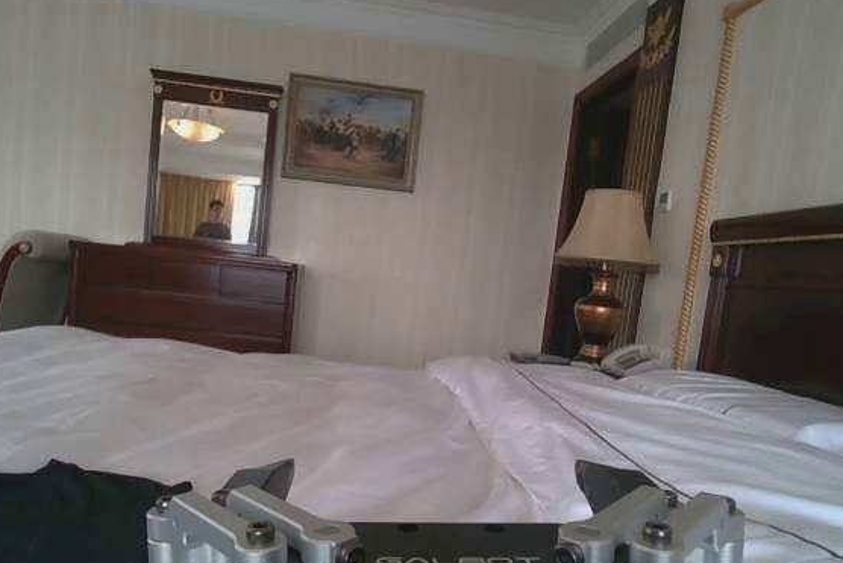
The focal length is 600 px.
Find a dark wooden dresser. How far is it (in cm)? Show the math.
Position in the image: (205, 293)
Endpoints: (71, 283), (293, 303)
Span in the image = √((293 − 71)² + (303 − 283)²) = 223 px
Actual span ≈ 114.7 cm
Depth = focal length × actual span / span in the image = 600 × 114.7 / 223 = 308.6 cm
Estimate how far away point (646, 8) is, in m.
2.870
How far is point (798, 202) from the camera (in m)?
1.754
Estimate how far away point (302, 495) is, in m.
0.700
